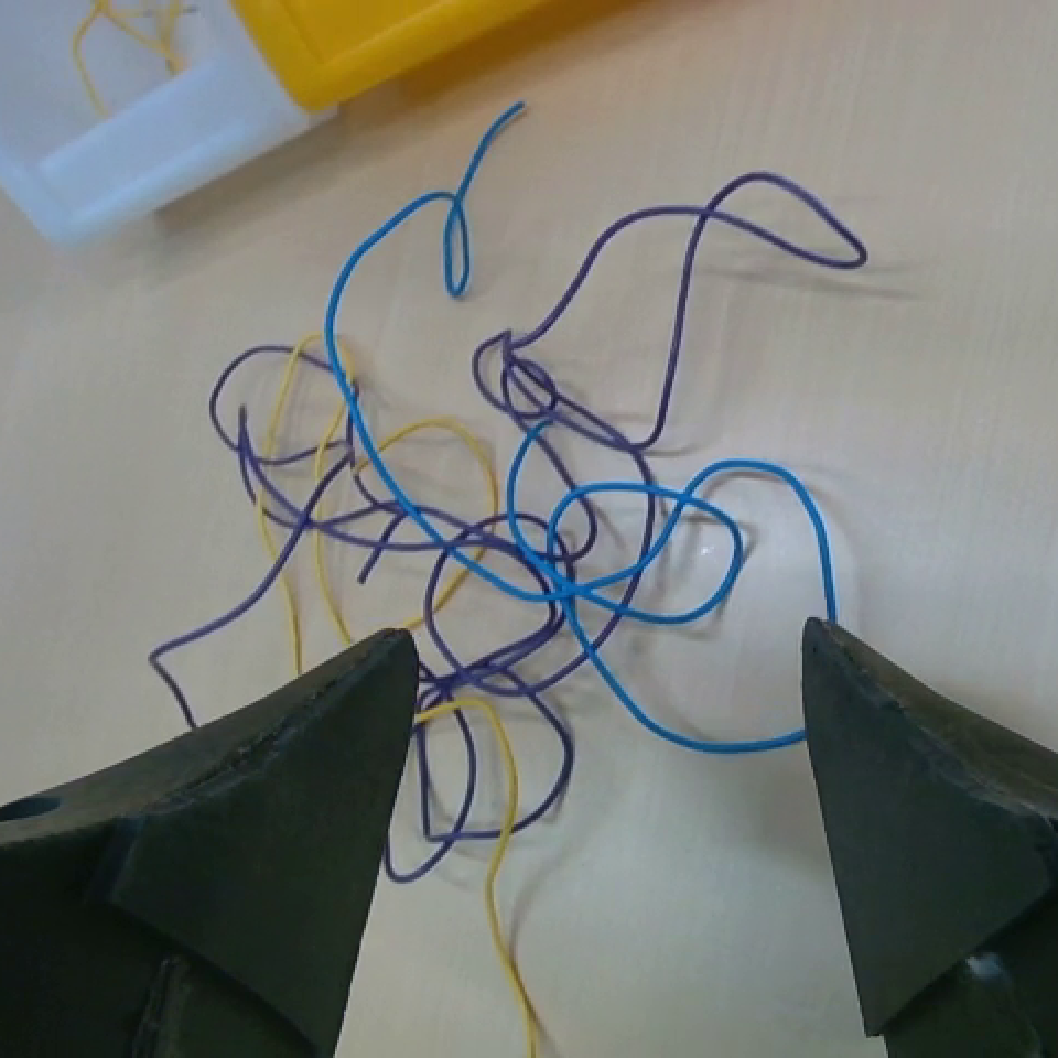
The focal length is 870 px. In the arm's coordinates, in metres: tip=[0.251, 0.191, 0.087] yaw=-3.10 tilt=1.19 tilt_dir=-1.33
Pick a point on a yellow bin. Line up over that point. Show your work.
Yellow bin: pixel (331, 49)
Going straight down, the gripper lands at: (736, 679)
Gap right in the image: about -0.096 m
Gap up in the image: about 0.180 m
Image right, in the arm's axes = (cos(yaw), sin(yaw)) = (cos(-3.10), sin(-3.10)) = (-0.999, -0.042)
Image up, in the arm's axes = (-sin(yaw), cos(yaw)) = (0.042, -0.999)
Move = gap right * image right + gap up * image up = -0.096 * (-0.999, -0.042) + 0.180 * (0.042, -0.999) = (0.103, -0.176) m
Goal = tip + move = (0.251, 0.191) + (0.103, -0.176) = (0.354, 0.015) m
Length of the move = sqrt(0.103^2 + (-0.176)^2) = 0.204 m
Lined up before the move (within 0.02 m)? 0.204 >= 0.02, so no
